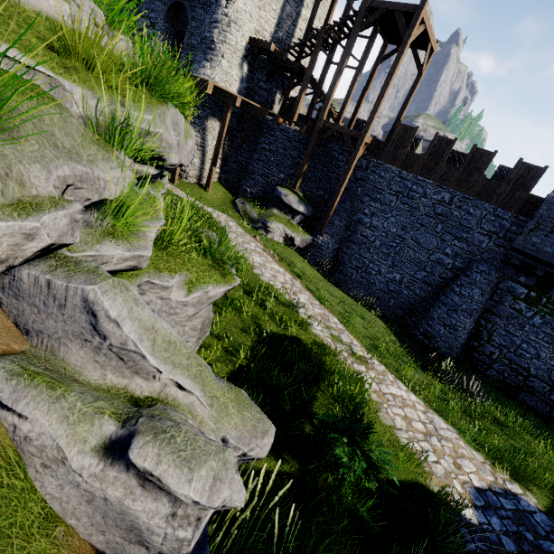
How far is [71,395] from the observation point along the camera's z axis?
2131mm

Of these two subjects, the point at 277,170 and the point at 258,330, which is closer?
the point at 258,330

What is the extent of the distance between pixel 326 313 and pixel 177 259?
652 centimetres

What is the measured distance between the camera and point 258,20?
18.3m

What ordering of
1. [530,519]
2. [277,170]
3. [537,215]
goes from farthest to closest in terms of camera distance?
1. [277,170]
2. [537,215]
3. [530,519]

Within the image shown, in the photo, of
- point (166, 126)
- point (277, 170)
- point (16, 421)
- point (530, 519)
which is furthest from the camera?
point (277, 170)

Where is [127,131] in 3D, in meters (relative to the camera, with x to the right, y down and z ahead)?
(-1.80, -1.76, 3.48)

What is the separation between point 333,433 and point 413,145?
19789 millimetres

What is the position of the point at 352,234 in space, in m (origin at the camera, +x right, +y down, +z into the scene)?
(4.78, -2.71, 18.31)

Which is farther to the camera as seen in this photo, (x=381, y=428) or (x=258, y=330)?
(x=258, y=330)

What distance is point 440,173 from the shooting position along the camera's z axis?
589 inches

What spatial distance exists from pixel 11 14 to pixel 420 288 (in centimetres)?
1774

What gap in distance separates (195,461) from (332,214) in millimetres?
17363

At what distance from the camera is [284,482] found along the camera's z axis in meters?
4.56

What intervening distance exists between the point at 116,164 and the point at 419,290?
16.9m

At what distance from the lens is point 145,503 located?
204 centimetres

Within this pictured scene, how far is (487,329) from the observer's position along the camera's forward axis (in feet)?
49.0

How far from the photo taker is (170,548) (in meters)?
2.14

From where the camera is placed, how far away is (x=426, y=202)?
15.6m

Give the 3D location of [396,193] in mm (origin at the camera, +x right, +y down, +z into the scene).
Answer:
(6827, -4763, 16407)

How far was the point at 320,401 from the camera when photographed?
6267mm

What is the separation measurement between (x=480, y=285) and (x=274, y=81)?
19.7 metres
